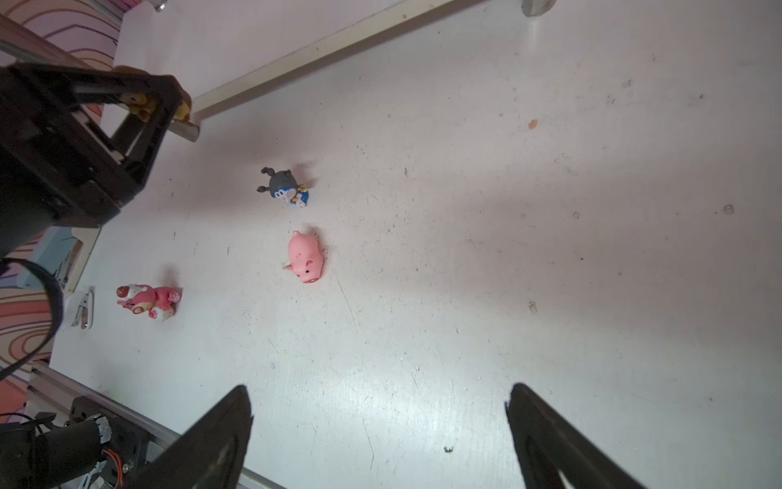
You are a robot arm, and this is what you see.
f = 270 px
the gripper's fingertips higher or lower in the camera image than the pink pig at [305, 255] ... Lower.
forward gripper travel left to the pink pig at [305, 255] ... 17.8 cm.
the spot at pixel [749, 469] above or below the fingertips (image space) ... Below.
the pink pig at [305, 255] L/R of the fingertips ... Left.
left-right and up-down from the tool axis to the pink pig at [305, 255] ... Left 7.4 cm; down 4.5 cm.
